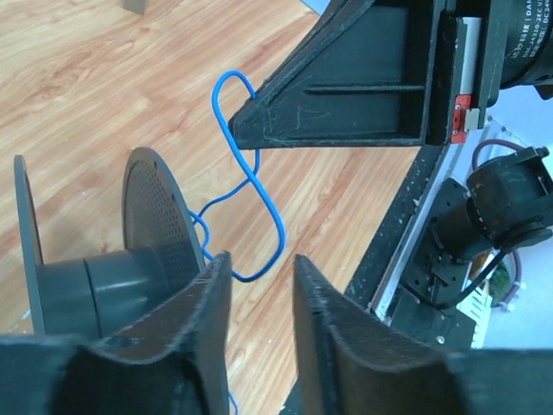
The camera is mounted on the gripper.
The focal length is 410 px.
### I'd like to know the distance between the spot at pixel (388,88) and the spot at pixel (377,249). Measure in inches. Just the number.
13.1

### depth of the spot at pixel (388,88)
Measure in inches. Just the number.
6.8

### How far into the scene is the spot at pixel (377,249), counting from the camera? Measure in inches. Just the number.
18.9

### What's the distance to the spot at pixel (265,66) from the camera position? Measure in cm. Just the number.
54.9

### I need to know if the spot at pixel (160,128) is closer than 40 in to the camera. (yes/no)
yes

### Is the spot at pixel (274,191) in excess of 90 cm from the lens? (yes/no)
no

